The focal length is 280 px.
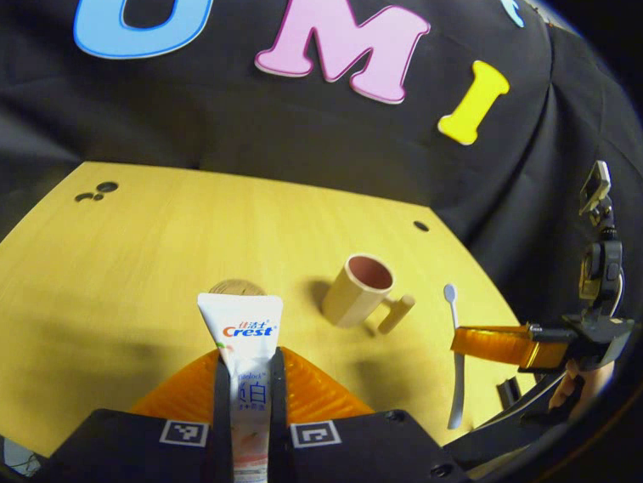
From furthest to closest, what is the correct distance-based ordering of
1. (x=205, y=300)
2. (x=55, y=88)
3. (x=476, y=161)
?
(x=476, y=161) > (x=55, y=88) > (x=205, y=300)

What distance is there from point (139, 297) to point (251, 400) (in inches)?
11.50

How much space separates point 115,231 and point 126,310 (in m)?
0.191

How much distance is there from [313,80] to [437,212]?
0.623m

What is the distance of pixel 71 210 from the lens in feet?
1.177

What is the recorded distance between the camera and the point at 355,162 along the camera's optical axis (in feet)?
2.245

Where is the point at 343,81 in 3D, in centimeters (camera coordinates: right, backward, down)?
(7.1, -49.5, -38.5)

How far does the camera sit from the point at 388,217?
777 mm

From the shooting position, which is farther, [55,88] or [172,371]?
[55,88]

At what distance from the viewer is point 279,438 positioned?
6.3 cm

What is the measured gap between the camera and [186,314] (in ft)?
1.030

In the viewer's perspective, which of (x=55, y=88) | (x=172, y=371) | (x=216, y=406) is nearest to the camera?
(x=216, y=406)

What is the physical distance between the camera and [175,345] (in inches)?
10.65

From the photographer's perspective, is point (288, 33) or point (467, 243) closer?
point (288, 33)

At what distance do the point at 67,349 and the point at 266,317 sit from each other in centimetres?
29.1

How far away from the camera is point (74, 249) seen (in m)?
0.301

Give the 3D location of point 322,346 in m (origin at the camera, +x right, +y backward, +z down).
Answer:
(0.008, -0.354, 0.164)

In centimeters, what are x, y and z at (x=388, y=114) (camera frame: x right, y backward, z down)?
(18.0, -58.2, -33.8)

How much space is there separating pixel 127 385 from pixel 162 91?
588 mm

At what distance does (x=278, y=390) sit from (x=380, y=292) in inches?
10.14

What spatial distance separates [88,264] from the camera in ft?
0.970

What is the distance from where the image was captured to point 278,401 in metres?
0.085
